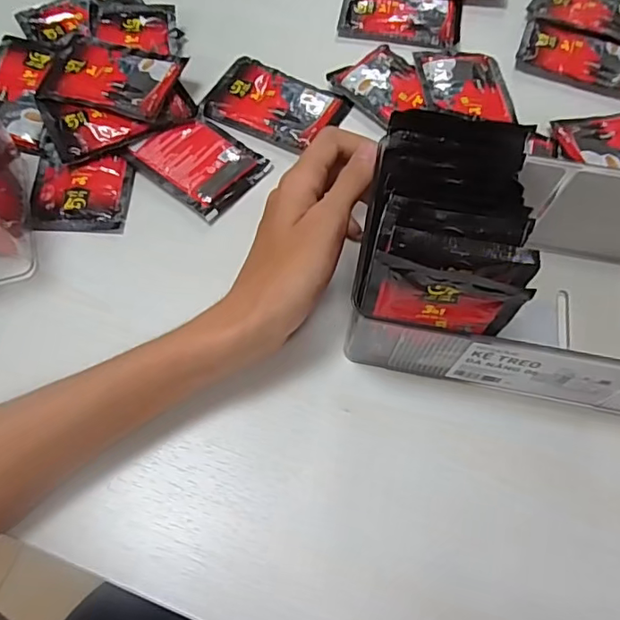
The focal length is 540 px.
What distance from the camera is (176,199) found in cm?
36.7

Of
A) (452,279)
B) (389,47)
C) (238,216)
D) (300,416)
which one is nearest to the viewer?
(452,279)

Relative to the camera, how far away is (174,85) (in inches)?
15.48

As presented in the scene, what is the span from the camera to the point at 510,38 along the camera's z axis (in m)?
0.451

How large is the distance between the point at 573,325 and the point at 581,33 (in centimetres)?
26.6

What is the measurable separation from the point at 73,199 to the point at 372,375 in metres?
0.231

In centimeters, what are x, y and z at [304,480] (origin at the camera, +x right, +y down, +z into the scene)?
(-0.3, 9.3, 29.7)

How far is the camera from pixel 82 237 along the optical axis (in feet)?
1.171

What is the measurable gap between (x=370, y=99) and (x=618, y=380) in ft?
0.854

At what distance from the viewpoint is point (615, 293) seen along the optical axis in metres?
0.352

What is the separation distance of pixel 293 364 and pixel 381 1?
0.334 metres

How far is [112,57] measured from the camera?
15.80 inches

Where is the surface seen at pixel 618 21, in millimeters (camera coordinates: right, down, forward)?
(259, -243, 458)

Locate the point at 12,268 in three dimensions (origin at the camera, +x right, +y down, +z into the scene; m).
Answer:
(-0.188, -0.026, 0.336)

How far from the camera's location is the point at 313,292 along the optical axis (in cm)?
28.0

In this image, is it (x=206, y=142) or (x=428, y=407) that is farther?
(x=206, y=142)

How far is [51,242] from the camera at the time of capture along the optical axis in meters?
0.354

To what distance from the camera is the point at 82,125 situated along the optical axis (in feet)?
1.231

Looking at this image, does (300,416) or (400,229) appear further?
(300,416)

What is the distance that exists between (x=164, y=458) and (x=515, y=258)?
0.686ft

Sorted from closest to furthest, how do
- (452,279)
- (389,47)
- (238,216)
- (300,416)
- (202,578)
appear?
(452,279) < (202,578) < (300,416) < (238,216) < (389,47)

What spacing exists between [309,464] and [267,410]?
38mm

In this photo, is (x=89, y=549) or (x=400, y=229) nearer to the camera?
(x=400, y=229)
